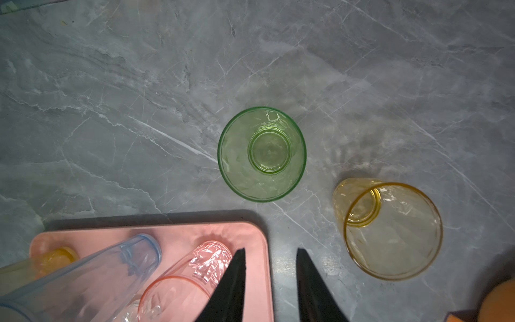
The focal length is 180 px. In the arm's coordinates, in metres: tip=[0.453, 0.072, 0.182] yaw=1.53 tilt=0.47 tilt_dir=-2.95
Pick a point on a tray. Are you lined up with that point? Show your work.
Tray: pixel (179, 238)
Spot straight below the gripper: (280, 192)
Error right in the image ≈ -0.152 m
Error up in the image ≈ -0.069 m
Image right, in the arm's axes = (cos(yaw), sin(yaw)) = (cos(1.53), sin(1.53)) = (0.041, 0.999)
Image up, in the arm's axes = (-sin(yaw), cos(yaw)) = (-0.999, 0.041)
Move = error right × image right + error up × image up = -0.152 × (0.041, 0.999) + (-0.069) × (-0.999, 0.041) = (0.063, -0.155) m
Goal = tip + move = (0.453, 0.072) + (0.063, -0.155) = (0.516, -0.083) m
Length of the move = √(0.063² + (-0.155)²) = 0.167 m
Lined up (within 0.02 m)? 0.167 ≥ 0.02, so no
